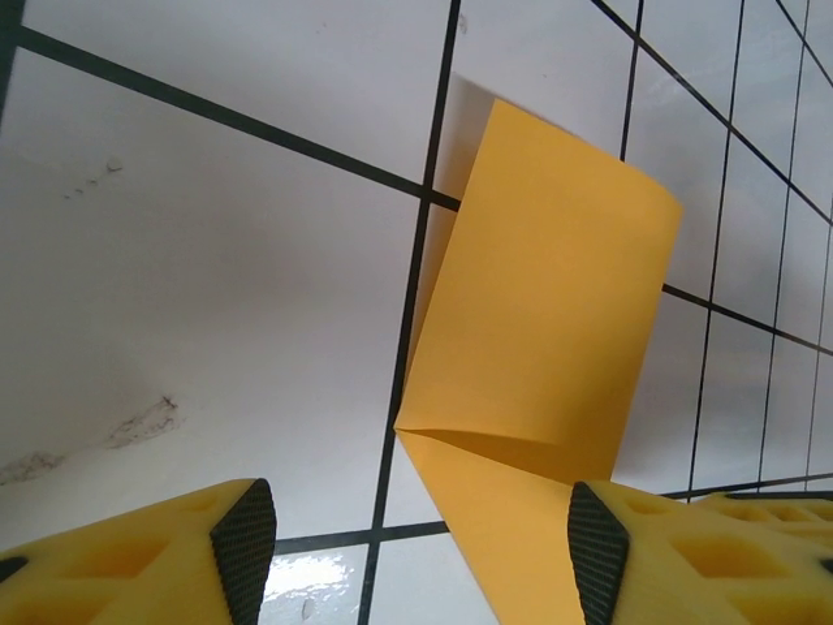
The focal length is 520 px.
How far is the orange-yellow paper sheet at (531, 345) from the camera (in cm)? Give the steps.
Real size ~ 15.6 cm
Edge pixels: (476, 578), (581, 140)
Size in pixels = sqrt((581 - 476)**2 + (578 - 140)**2) = 450 px
Distance from the camera = focal length * real size / size in pixels = 520 * 15.6 / 450 = 18.0 cm
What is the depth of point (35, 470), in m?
0.097
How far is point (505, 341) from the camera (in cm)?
17.4
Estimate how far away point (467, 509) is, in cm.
16.8
